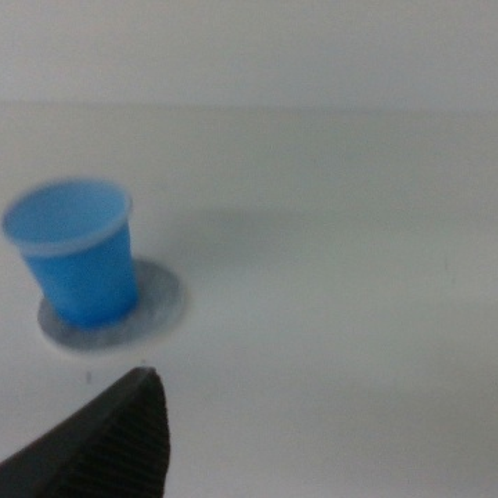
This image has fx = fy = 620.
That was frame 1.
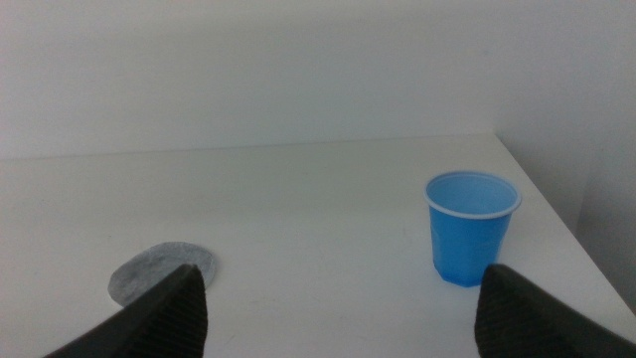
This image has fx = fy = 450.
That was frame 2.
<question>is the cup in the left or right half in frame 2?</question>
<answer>right</answer>
